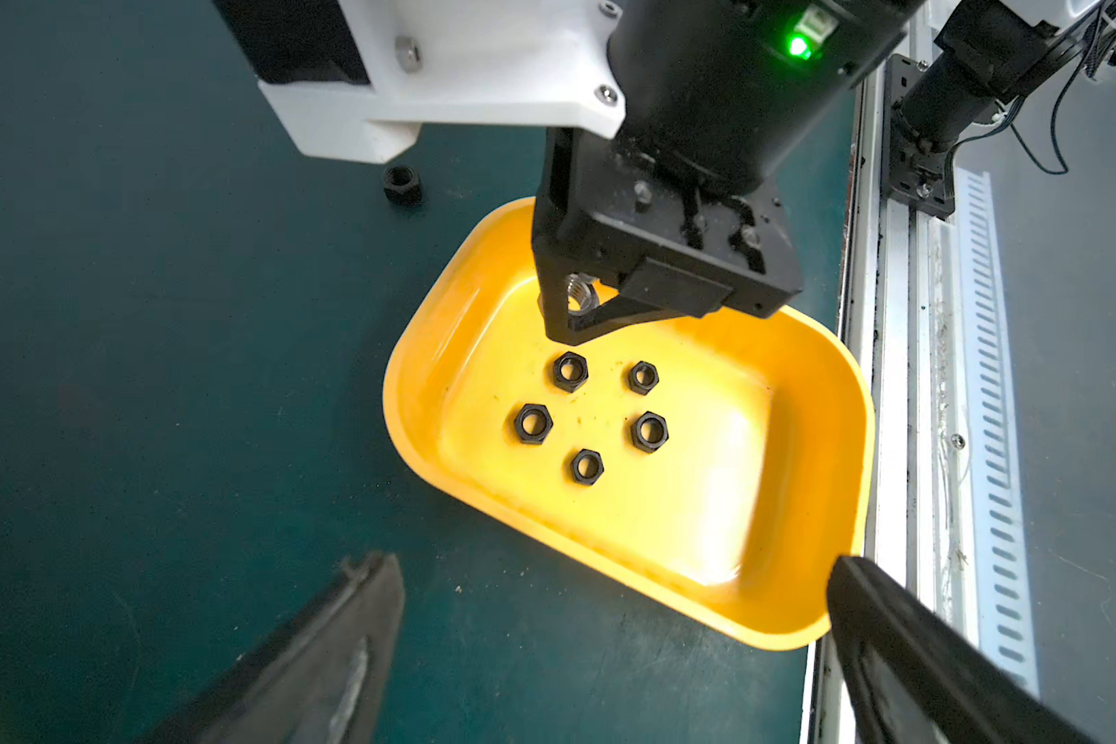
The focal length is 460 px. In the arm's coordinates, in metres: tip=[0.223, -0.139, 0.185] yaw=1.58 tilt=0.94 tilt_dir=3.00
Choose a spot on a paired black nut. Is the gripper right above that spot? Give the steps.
Paired black nut: at (570, 374)
Going straight down, the gripper lands at: (554, 570)
Gap right in the picture: about 0.004 m
Gap up in the picture: about 0.104 m
Picture right, in the arm's axes = (cos(yaw), sin(yaw)) = (cos(1.58), sin(1.58)) = (-0.009, 1.000)
Picture up, in the arm's axes = (-sin(yaw), cos(yaw)) = (-1.000, -0.009)
Move = gap right * picture right + gap up * picture up = 0.004 * (-0.009, 1.000) + 0.104 * (-1.000, -0.009) = (-0.104, 0.003) m
New position = tip + move = (0.223, -0.139) + (-0.104, 0.003) = (0.119, -0.136) m
Length of the move = sqrt((-0.104)^2 + 0.003^2) = 0.104 m
Lined up (within 0.02 m)? 0.104 >= 0.02, so no
